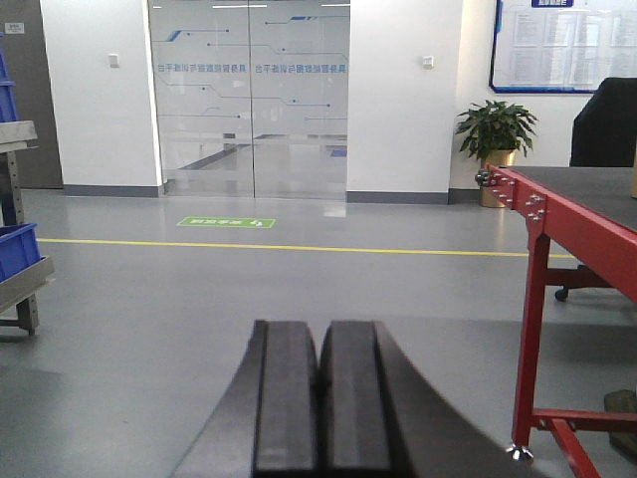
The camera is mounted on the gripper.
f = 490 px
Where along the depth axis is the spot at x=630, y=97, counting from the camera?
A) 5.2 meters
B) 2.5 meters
B)

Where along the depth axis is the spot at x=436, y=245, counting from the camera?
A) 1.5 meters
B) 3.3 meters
B)

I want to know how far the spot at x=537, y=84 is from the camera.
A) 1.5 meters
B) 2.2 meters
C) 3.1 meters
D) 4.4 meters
D)

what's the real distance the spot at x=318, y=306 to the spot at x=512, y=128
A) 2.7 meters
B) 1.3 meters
A)

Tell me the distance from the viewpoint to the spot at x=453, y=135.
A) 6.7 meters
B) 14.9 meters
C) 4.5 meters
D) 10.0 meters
C)

